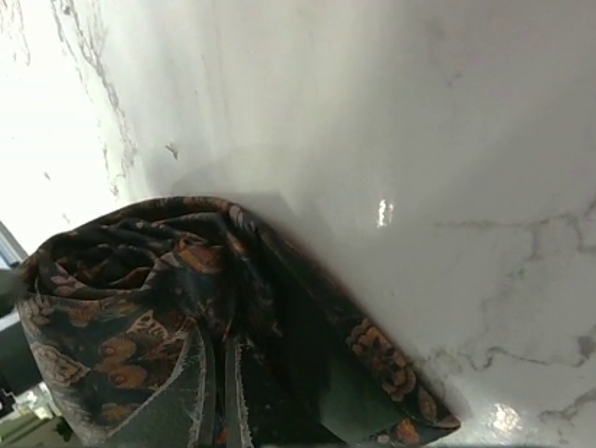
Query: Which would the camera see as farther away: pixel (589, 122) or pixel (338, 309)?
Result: pixel (338, 309)
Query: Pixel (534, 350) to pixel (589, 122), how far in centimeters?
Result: 3.7 cm
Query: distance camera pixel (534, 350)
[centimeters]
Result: 8.8 cm
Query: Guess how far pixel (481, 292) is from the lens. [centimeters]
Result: 9.1 cm
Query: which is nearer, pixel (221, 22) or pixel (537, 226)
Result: pixel (537, 226)
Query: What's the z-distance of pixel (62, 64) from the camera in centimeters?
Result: 19.0 cm
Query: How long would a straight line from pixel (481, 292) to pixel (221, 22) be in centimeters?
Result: 6.9 cm
